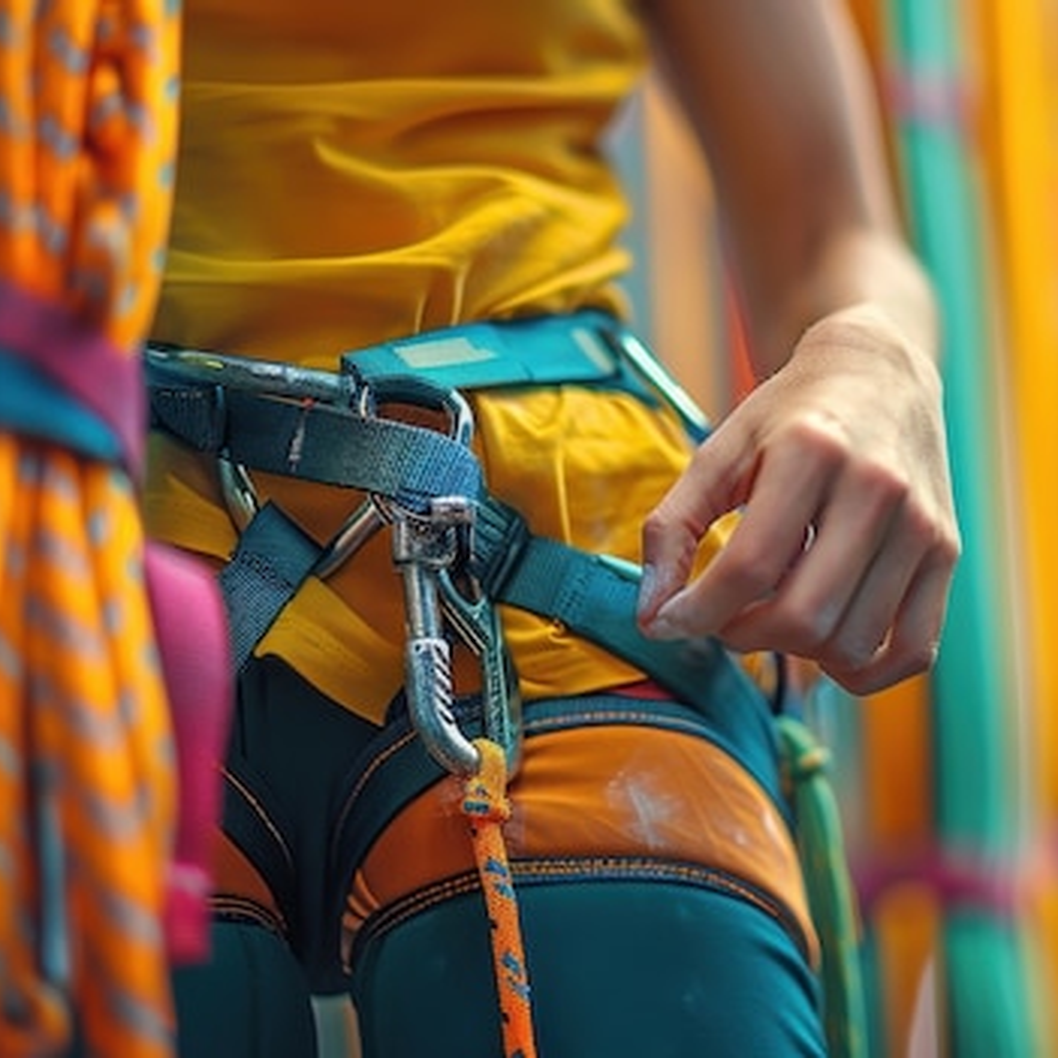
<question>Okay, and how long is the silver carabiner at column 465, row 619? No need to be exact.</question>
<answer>0.1 m</answer>
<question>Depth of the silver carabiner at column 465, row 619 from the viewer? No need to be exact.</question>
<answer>1.5 m</answer>
